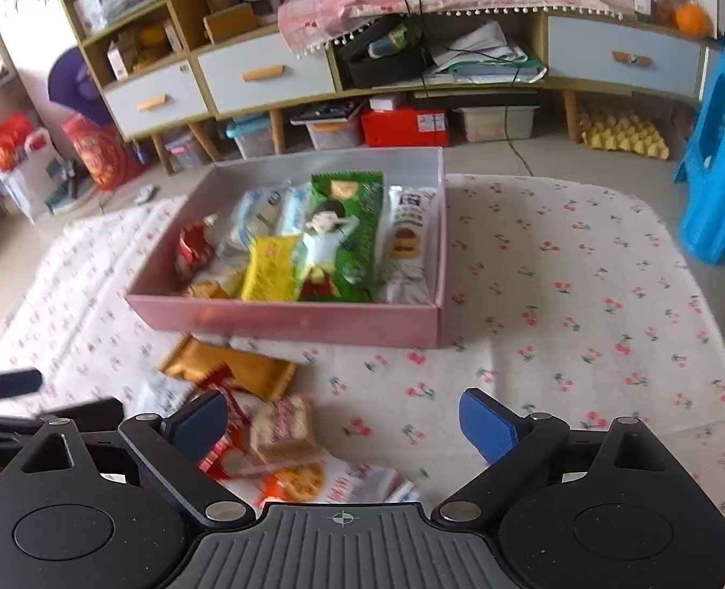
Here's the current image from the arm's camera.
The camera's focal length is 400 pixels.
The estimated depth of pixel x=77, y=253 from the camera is 437 mm.
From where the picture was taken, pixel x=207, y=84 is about 946 mm away.
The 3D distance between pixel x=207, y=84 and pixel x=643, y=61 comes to 1168 mm.
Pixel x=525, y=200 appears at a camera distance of 352 mm.
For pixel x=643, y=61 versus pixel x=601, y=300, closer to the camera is pixel x=601, y=300.
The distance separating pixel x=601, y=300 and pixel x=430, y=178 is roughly 198 mm.
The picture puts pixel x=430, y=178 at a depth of 376 mm.
